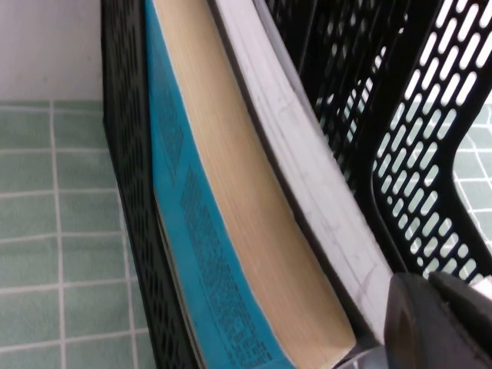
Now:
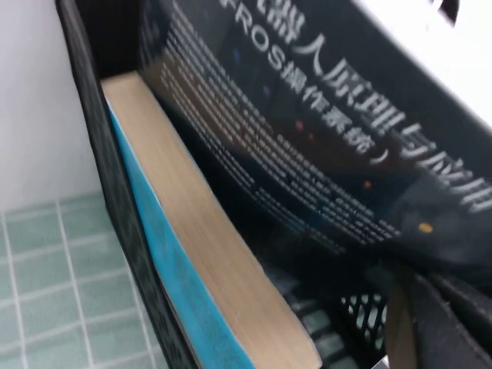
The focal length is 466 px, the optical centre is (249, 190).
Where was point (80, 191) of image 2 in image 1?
[78, 96]
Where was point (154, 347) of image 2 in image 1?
[130, 277]
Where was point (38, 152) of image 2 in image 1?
[41, 39]
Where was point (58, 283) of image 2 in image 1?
[38, 188]
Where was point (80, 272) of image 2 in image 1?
[64, 182]
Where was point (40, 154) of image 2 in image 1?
[42, 42]
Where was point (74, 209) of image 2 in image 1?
[68, 114]
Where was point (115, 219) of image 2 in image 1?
[113, 133]
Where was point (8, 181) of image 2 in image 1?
[2, 65]
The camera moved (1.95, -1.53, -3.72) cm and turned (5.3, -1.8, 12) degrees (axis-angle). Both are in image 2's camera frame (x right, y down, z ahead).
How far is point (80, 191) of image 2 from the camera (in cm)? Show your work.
Match in image 1: (78, 96)
Lens distortion: small
Without the rotation = (78, 96) rotated by (-5.3, 1.8, -12) degrees = (85, 176)
Shift in y = 176 − 191 = -15 px
Pixels from centre = 176 − 190 = -14 px
Depth = (focal length × move down − pixels from centre × move ahead) ÷ shift = (466 × (-1.53) − (-14) × (-3.72)) ÷ (-15) = (-712.98 − 52.08) ÷ (-15) = -765.06 ÷ (-15) = 51.0 cm
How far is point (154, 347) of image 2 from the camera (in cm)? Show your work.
Match in image 1: (130, 277)
Lens distortion: small
Without the rotation = (130, 277) rotated by (-5.3, 1.8, -12) degrees = (168, 343)
Shift in x = 168 − 154 = 14 px
Pixels from centre = 168 − 249 = -81 px
Depth = (focal length × move right − pixels from centre × move ahead) ÷ shift = (466 × 1.95 − (-81) × (-3.72)) ÷ 14 = (908.7 − 301.32) ÷ 14 = 607.38 ÷ 14 = 43.4 cm
